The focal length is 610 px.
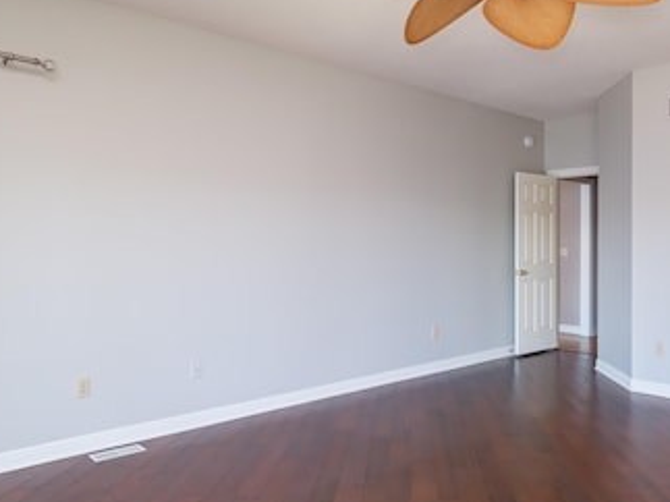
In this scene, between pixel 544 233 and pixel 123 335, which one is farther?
pixel 544 233

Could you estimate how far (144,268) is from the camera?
403 centimetres

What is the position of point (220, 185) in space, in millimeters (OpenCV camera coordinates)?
(-772, -448, 4394)

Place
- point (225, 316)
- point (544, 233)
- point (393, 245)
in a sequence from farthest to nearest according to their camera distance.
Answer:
point (544, 233) > point (393, 245) > point (225, 316)

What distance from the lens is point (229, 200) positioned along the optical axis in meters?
4.43

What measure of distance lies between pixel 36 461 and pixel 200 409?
1.01 m

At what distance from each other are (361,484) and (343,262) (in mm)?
2272

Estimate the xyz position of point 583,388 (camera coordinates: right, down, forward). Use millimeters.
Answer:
(2172, 1199, 5019)

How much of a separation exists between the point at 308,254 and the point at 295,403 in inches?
46.1

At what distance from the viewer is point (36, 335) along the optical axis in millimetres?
3643

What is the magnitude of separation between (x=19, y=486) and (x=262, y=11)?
9.95ft

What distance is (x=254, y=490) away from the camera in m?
3.10

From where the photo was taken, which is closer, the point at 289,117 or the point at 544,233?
the point at 289,117

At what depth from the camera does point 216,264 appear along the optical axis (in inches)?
172

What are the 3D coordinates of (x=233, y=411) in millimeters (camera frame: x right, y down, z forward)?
(-704, 1156, 4400)

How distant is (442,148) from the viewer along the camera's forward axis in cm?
591

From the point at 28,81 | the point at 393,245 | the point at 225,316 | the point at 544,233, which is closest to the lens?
the point at 28,81

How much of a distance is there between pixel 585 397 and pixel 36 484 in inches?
153

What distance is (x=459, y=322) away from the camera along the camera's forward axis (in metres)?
6.01

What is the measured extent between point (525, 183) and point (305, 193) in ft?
9.51

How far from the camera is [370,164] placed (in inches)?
210

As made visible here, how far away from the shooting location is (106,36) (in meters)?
3.92
